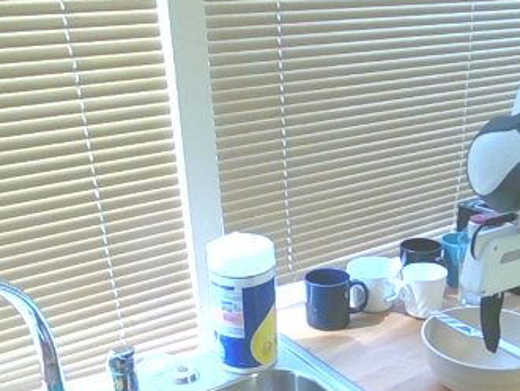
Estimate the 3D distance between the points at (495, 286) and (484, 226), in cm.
8.0
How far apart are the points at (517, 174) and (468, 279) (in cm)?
19.4
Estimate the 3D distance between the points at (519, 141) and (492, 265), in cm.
20.2
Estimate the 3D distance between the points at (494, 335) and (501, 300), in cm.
4.9
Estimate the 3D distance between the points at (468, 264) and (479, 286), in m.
0.030
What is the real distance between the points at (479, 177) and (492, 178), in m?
0.017
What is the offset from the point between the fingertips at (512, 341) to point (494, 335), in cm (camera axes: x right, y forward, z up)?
-4.2, -4.3, 1.2
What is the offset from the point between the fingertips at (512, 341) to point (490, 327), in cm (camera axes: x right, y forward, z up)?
-4.6, -4.4, 2.3
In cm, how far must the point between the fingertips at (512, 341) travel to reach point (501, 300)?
9.2
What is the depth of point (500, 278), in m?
0.777
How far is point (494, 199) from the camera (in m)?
0.646
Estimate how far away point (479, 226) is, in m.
0.751
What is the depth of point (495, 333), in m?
0.823
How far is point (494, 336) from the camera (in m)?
0.824
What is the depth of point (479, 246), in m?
0.755
